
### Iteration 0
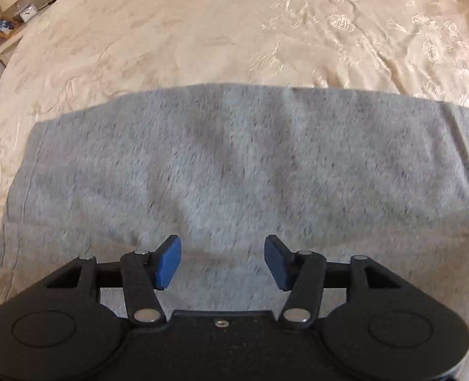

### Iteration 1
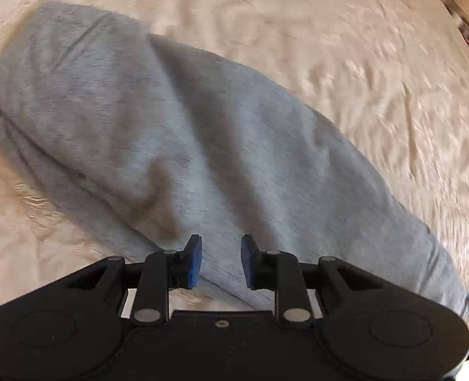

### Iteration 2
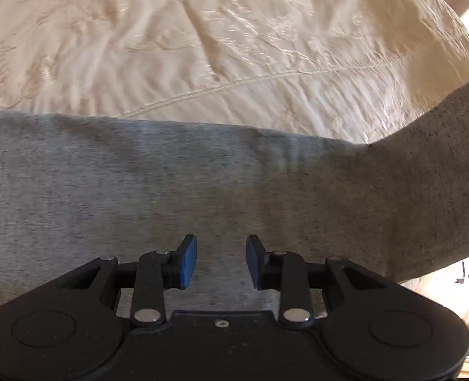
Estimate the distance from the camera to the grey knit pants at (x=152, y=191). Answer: 188 millimetres
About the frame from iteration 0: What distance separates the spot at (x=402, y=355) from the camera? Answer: 40 millimetres
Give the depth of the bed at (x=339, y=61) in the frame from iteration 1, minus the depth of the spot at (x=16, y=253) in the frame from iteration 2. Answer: 178 millimetres
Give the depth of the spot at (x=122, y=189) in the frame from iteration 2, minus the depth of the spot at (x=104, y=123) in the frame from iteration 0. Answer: -111 millimetres
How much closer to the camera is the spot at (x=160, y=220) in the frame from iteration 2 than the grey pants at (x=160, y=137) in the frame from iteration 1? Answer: 31 millimetres
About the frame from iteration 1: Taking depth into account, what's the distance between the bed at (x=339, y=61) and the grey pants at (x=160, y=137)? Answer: 291 millimetres
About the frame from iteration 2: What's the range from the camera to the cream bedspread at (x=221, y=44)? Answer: 255 millimetres
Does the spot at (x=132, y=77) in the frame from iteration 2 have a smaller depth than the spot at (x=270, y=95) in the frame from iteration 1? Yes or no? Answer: yes
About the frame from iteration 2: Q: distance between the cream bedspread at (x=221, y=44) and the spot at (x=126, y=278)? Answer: 262 millimetres
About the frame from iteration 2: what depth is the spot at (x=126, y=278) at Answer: 87 millimetres
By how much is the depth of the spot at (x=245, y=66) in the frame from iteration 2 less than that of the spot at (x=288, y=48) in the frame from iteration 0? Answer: 54 millimetres
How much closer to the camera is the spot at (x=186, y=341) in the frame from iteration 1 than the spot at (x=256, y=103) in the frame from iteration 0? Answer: 222 millimetres
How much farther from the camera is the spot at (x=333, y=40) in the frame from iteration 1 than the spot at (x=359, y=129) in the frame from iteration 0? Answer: 85 millimetres
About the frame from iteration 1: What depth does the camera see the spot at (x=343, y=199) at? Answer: 260 millimetres
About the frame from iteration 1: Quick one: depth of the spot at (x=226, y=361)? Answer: 47 millimetres
